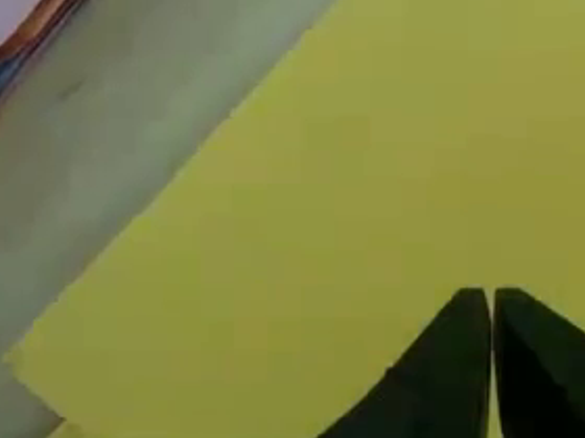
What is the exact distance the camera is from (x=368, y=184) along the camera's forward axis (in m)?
0.158

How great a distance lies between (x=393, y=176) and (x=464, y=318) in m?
0.073

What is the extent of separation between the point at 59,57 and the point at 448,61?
0.095 m

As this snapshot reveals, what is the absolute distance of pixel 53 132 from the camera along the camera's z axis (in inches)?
6.88

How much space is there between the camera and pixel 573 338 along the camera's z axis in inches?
3.08

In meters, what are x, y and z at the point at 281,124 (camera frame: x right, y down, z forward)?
(-0.002, -0.023, 0.163)

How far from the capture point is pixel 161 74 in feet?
0.560

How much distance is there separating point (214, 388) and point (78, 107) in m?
0.075

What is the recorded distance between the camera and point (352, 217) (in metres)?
0.158

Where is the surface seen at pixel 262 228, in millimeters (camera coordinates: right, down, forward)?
(-6, 2, 161)

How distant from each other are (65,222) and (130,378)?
4.1 cm

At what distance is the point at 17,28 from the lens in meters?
0.175

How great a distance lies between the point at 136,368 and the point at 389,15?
0.102 meters

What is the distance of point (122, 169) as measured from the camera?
17.1 centimetres

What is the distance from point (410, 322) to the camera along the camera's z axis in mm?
154

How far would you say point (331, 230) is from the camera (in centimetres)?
15.9

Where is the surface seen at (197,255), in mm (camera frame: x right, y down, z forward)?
(-21, 8, 164)

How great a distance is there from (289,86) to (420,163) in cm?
3.7
